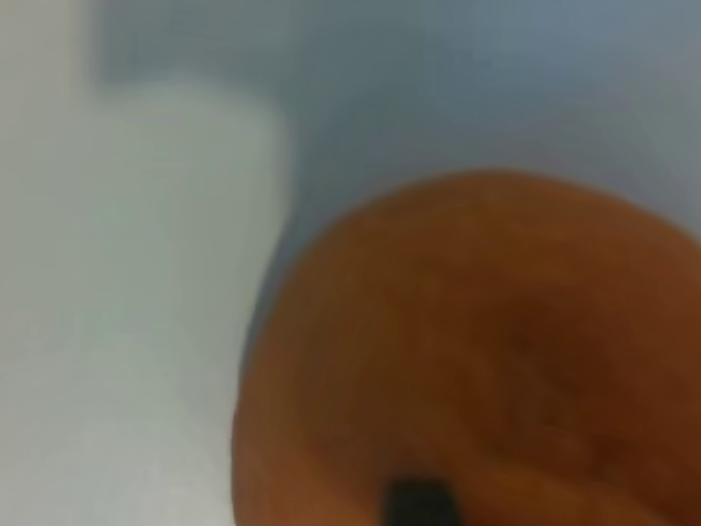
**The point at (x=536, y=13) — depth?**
19.6 cm.

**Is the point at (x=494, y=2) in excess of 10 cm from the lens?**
Yes.

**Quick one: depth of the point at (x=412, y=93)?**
19.6 cm.

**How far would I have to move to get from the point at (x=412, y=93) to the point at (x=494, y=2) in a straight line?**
2.5 cm.

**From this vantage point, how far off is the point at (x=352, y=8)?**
19.4 cm.

